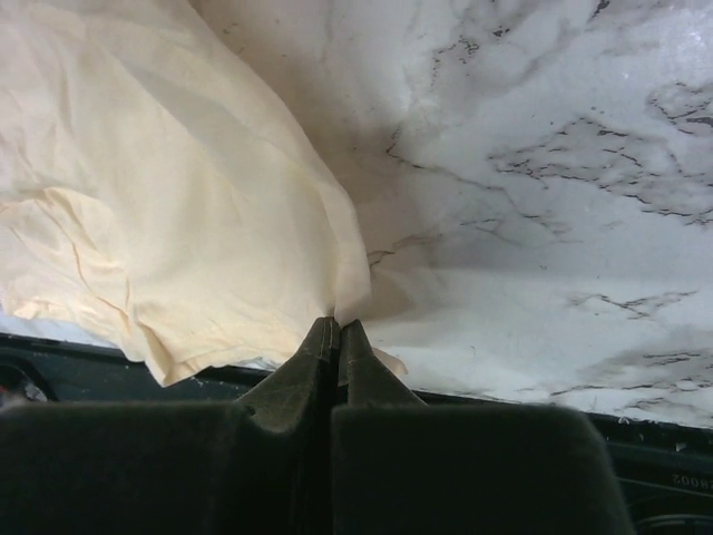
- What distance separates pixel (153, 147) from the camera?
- Depth: 17.5 centimeters.
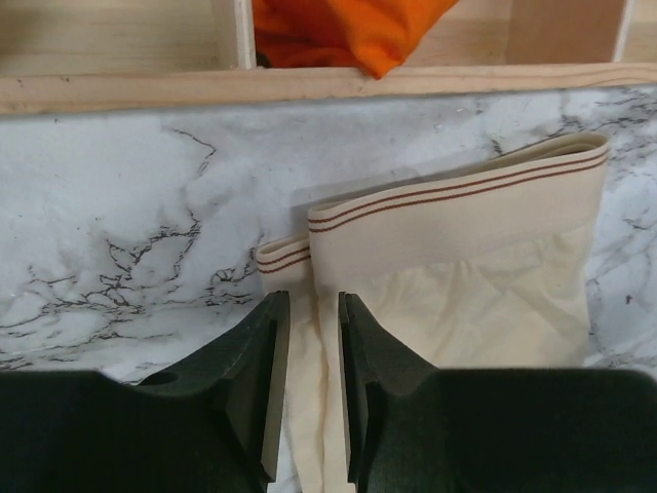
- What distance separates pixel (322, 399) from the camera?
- Depth: 19.0 centimeters.
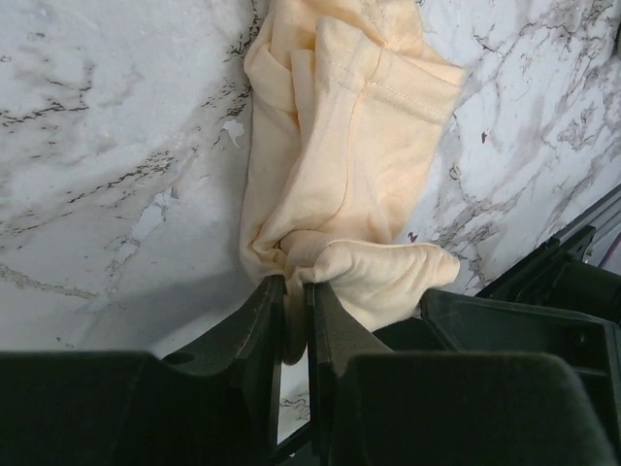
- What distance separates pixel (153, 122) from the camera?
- Depth: 11.1 centimeters.
